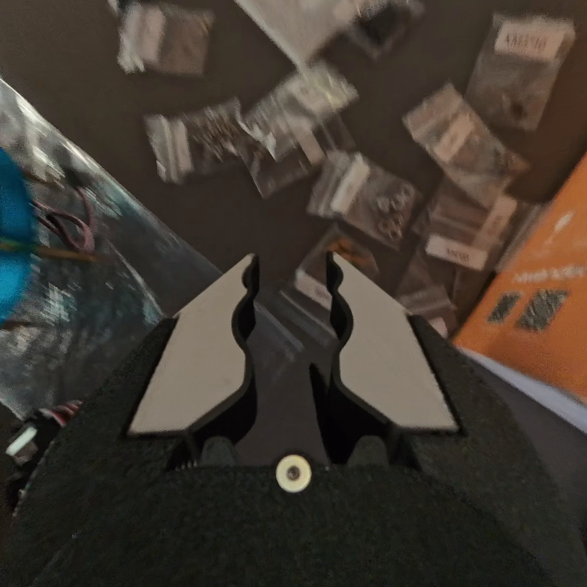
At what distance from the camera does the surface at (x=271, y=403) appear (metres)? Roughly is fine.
The surface at (x=271, y=403) has a depth from the camera of 0.18 metres.
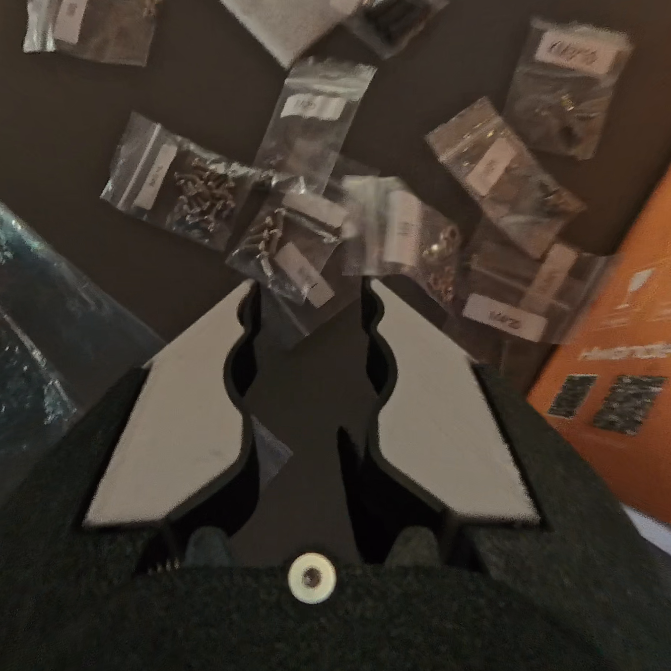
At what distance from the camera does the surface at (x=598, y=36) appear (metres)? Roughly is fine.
The surface at (x=598, y=36) has a depth from the camera of 0.17 metres.
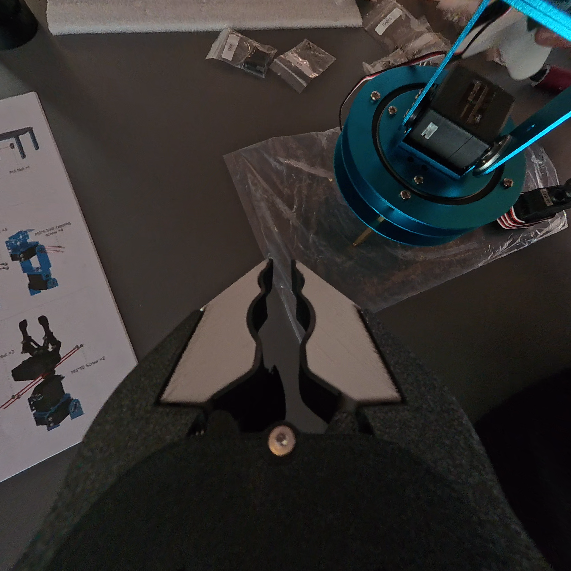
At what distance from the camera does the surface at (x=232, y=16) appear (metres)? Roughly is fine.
The surface at (x=232, y=16) has a depth from the camera of 0.25 metres.
